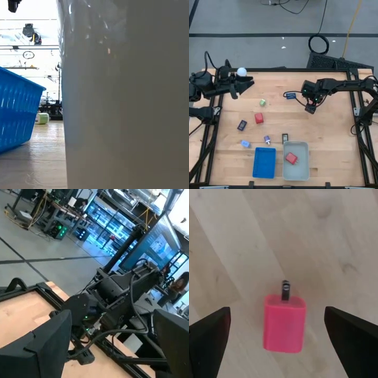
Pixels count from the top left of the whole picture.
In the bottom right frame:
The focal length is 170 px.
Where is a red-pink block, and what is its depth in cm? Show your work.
Pixel: (284, 323)
Edge pixels: (264, 315), (305, 317)
Span in pixels = √((305 − 264)² + (317 − 315)²) = 41 px
True span ≈ 3.1 cm
Distance = focal length × true span / span in pixels = 170 × 3.1 / 41 = 12.9 cm
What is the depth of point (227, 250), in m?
0.159
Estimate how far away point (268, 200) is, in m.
0.148
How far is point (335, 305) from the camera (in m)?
0.159
